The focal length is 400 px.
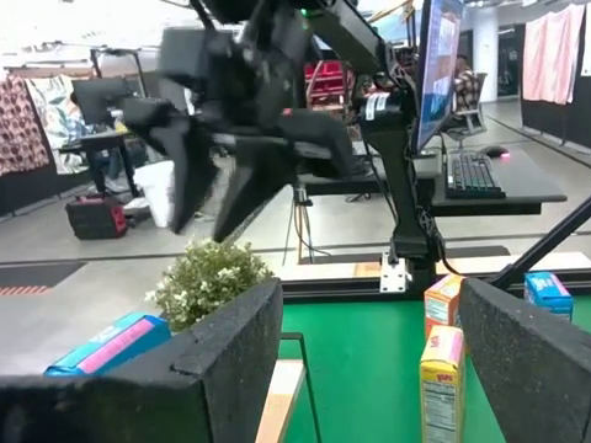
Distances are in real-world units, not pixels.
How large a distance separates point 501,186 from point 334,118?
104.2 cm

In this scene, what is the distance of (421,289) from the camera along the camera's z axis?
2.460 feet

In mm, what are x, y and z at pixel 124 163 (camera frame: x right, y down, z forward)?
(-1813, -626, 4475)

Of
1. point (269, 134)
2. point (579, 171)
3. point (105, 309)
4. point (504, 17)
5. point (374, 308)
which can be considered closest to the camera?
point (269, 134)

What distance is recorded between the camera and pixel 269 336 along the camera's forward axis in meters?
0.092

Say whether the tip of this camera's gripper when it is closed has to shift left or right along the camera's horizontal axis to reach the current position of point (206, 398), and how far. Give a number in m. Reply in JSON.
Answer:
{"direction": "left", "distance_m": 0.035}

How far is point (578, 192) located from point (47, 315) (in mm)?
4310

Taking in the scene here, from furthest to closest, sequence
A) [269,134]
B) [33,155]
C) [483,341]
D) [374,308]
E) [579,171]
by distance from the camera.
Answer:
[33,155]
[579,171]
[374,308]
[269,134]
[483,341]

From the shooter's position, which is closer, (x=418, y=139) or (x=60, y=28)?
(x=418, y=139)

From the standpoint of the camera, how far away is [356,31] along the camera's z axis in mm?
432

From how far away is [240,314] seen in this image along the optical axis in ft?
0.270

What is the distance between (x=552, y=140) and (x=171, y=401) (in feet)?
20.129

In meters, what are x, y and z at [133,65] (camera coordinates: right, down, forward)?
(-1.872, -1.817, 4.857)

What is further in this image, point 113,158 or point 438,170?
point 113,158

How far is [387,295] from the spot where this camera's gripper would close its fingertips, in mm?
690

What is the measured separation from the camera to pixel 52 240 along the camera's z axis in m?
4.216

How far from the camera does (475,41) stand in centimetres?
472.7

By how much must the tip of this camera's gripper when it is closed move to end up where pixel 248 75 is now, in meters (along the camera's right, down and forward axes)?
(-0.054, -0.124, 0.182)

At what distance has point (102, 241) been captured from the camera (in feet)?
13.076

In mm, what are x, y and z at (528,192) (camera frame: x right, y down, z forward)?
(651, -81, 1051)

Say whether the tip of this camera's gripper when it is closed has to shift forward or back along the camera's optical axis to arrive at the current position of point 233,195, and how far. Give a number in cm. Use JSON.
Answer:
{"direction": "forward", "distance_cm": 18.0}

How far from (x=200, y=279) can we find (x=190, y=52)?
0.319 meters

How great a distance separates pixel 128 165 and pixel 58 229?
103.0cm

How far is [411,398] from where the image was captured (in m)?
0.529

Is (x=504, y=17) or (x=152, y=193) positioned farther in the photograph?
(x=504, y=17)

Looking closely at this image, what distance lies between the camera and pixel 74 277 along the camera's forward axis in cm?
330.1

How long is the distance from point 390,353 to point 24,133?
543.1 centimetres
